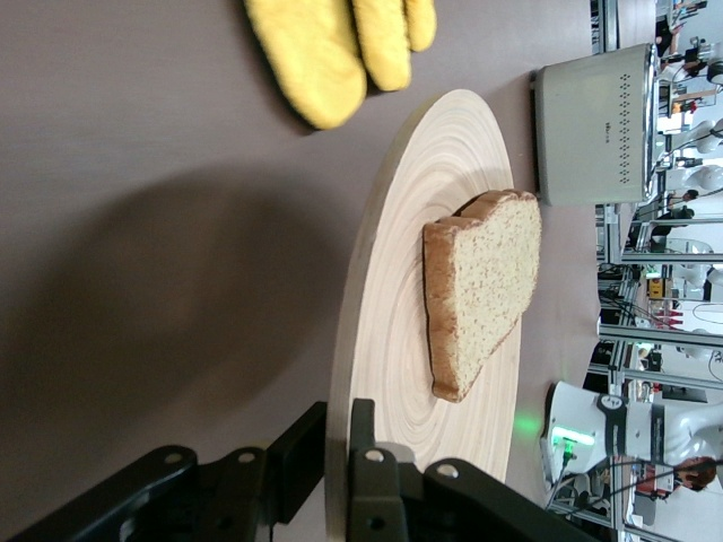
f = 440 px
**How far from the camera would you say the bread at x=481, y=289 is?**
It's about 249 millimeters away.

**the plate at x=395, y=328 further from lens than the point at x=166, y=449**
yes

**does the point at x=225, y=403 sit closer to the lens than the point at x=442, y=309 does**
no

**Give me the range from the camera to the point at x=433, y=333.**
235 millimeters or so.

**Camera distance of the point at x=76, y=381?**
The camera is 199 millimeters from the point at x=76, y=381.

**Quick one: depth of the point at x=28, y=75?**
That's 181 millimeters.

